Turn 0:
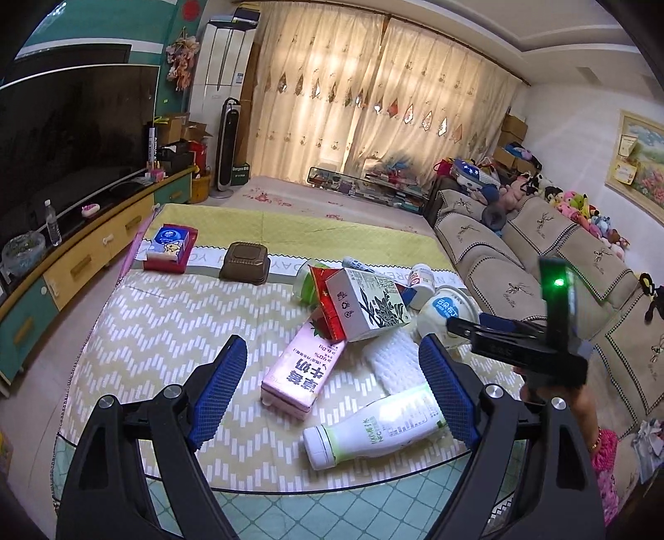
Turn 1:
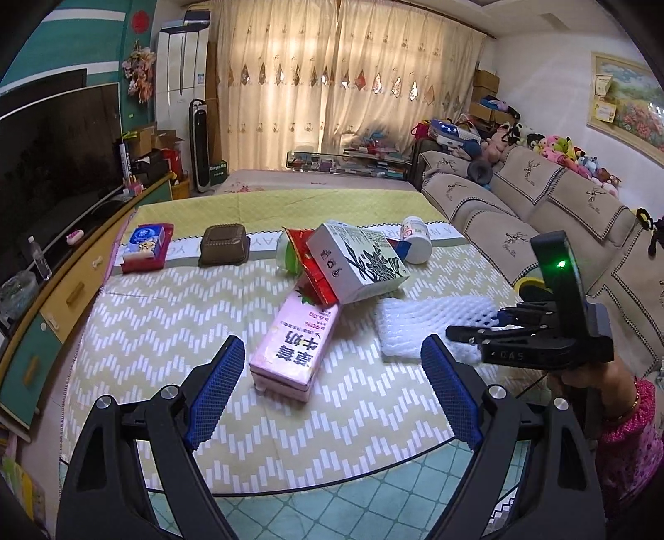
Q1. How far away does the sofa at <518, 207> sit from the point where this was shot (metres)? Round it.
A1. From the lens, the sofa at <518, 207> is about 1.5 m away.

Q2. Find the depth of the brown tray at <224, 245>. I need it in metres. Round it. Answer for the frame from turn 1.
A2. The camera sees the brown tray at <224, 245> at a depth of 0.3 m.

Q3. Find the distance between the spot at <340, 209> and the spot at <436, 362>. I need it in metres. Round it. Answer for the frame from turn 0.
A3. Measured point to point, the spot at <340, 209> and the spot at <436, 362> are 2.1 m apart.

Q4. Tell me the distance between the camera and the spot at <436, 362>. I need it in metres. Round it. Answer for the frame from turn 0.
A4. Looking through the camera, the spot at <436, 362> is about 0.1 m away.

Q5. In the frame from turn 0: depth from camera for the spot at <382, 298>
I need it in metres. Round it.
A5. From where the picture was taken, the spot at <382, 298> is about 0.3 m away.

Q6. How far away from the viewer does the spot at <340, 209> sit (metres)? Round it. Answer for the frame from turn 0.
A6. The scene depth at the spot at <340, 209> is 2.1 m.

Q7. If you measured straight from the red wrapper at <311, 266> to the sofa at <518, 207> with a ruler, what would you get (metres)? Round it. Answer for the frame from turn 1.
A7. The distance from the red wrapper at <311, 266> to the sofa at <518, 207> is 2.0 m.

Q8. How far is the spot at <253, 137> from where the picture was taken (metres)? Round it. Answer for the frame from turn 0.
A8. From where the picture was taken, the spot at <253, 137> is about 2.5 m away.

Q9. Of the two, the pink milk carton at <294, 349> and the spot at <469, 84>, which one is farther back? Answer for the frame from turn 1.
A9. Seen from the camera, of the pink milk carton at <294, 349> and the spot at <469, 84> the further one is the spot at <469, 84>.

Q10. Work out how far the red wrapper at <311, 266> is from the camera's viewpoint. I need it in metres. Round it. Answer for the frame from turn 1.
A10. Seen from the camera, the red wrapper at <311, 266> lies at a depth of 0.2 m.

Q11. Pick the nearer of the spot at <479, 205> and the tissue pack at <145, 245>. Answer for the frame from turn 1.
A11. Of the tissue pack at <145, 245> and the spot at <479, 205>, the one nearer the lens is the tissue pack at <145, 245>.

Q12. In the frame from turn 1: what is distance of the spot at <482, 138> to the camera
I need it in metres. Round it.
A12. Seen from the camera, the spot at <482, 138> lies at a depth of 2.0 m.

